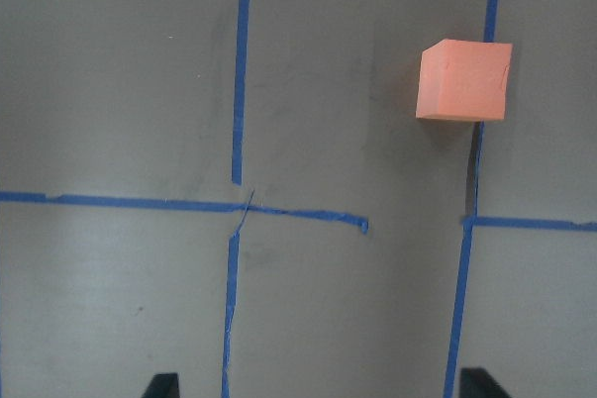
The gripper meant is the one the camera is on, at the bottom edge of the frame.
Which way and how far, horizontally and vertically, to line the fingers up with the orange block? (in inches) Reply in plain English.
5.5 in right and 6.1 in up to line up with the orange block.
In this picture, how far from the camera is the orange block? (in inches) Reply in plain English.
The orange block sits about 15.3 in away.
